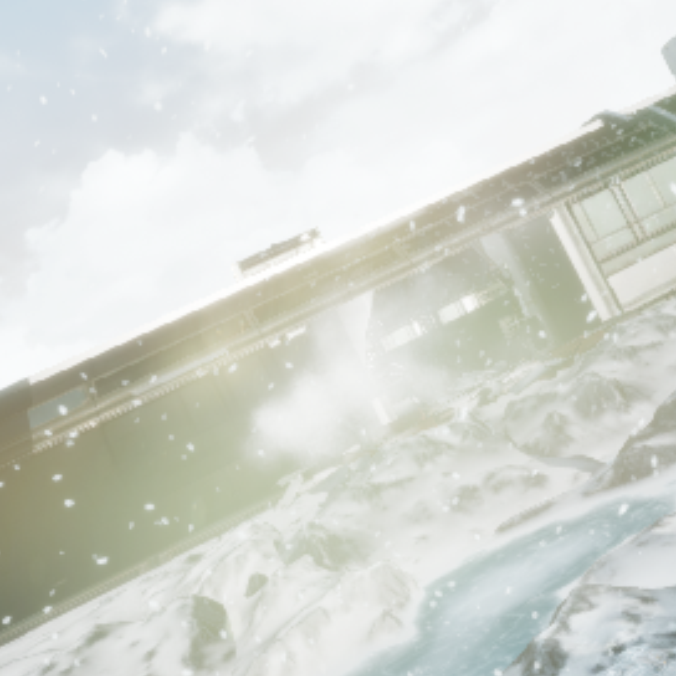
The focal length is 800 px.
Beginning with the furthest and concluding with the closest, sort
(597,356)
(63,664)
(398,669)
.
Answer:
(597,356), (63,664), (398,669)

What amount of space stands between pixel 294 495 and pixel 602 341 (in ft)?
20.4

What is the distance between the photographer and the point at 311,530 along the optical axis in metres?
10.8

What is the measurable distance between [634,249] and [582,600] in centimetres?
1270

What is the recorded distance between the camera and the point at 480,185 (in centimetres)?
1990

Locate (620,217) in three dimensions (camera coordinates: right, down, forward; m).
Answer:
(6.17, -2.65, 17.31)

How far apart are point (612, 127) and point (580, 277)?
5562 millimetres

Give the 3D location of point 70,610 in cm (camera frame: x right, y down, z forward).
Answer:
(-474, 481, 1432)

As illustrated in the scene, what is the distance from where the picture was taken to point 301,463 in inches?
625

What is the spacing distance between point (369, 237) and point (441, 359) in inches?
273

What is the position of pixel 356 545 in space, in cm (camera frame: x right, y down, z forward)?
(24, 274, 1066)

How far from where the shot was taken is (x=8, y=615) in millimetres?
14903

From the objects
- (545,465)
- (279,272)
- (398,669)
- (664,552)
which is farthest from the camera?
(279,272)

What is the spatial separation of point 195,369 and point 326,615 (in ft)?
26.7

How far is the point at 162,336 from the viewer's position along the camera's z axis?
18247 mm

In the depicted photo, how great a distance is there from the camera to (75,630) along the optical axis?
1222 centimetres

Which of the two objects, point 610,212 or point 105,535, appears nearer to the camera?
point 105,535

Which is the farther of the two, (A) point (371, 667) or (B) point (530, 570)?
(B) point (530, 570)

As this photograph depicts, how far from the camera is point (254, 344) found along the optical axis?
1633 cm

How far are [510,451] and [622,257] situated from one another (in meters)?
7.15

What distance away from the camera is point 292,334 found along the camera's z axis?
16.3 m

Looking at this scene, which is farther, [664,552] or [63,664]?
[63,664]

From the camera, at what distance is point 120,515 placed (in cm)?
1533
